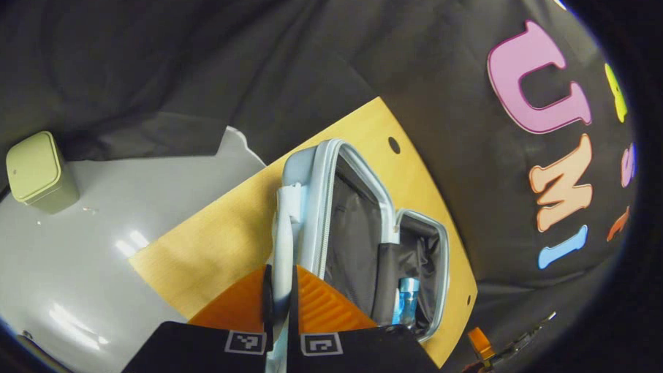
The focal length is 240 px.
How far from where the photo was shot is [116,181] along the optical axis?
30.91 inches

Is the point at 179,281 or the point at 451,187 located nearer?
the point at 179,281

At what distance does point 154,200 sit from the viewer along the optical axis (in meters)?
0.924

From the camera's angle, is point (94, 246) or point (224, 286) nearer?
point (224, 286)

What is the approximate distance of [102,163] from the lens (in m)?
0.738

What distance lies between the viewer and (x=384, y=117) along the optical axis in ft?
2.416

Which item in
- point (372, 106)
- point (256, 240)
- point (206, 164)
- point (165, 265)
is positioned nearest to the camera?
point (165, 265)

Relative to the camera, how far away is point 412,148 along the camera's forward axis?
792 mm

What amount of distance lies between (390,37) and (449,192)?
0.622 meters

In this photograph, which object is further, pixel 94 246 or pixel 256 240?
pixel 94 246

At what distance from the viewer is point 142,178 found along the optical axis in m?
0.895

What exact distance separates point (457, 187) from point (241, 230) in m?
0.738

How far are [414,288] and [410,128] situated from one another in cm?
56.3

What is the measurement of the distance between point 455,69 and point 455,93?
0.083m

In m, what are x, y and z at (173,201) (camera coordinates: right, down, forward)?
(-0.801, 0.099, 1.000)

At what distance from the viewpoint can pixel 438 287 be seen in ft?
1.598

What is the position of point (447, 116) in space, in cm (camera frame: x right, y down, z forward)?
(36.2, -22.8, 62.0)

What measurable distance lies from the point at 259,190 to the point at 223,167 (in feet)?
3.639

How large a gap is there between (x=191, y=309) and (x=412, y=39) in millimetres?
808

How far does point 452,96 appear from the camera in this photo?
1.856ft

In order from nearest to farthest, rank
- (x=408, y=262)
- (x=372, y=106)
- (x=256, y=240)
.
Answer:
(x=256, y=240), (x=408, y=262), (x=372, y=106)

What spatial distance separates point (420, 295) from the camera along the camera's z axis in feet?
1.559

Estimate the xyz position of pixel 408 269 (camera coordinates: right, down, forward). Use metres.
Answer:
(0.183, 0.214, 0.489)
